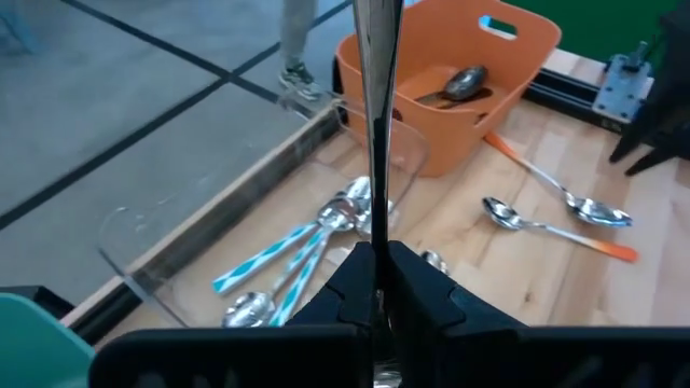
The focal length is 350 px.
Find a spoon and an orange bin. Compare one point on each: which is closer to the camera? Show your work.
Spoon: at (501, 213), depth ≈ 38.6 cm
Orange bin: at (449, 43), depth ≈ 55.3 cm
Compare the depths: 38.6 < 55.3
Answer: spoon
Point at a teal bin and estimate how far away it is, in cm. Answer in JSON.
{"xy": [46, 356], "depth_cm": 25.8}
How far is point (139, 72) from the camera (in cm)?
200.1
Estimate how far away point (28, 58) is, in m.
2.09
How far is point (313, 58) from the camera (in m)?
2.12
